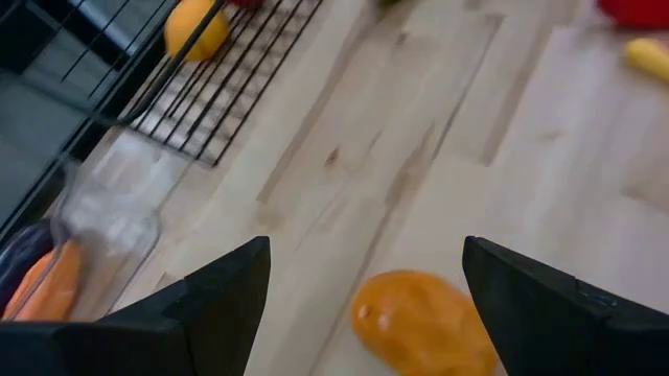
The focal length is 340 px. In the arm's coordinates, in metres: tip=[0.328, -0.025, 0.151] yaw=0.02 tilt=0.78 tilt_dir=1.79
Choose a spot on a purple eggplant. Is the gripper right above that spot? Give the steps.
Purple eggplant: pixel (31, 243)
Spot straight below the gripper: (391, 293)
Error right in the picture ≈ -0.329 m
Error up in the picture ≈ 0.057 m
Picture right, in the arm's axes = (cos(yaw), sin(yaw)) = (cos(0.02), sin(0.02)) = (1.000, 0.020)
Picture up, in the arm's axes = (-sin(yaw), cos(yaw)) = (-0.020, 1.000)
Move = error right × picture right + error up × picture up = -0.329 × (1.000, 0.020) + 0.057 × (-0.020, 1.000) = (-0.330, 0.050) m
Goal = tip + move = (0.328, -0.025) + (-0.330, 0.050) = (-0.002, 0.025) m
Distance to move = √((-0.330)² + 0.050²) = 0.334 m
Lined up (within 0.02 m)? 0.334 ≥ 0.02, so no
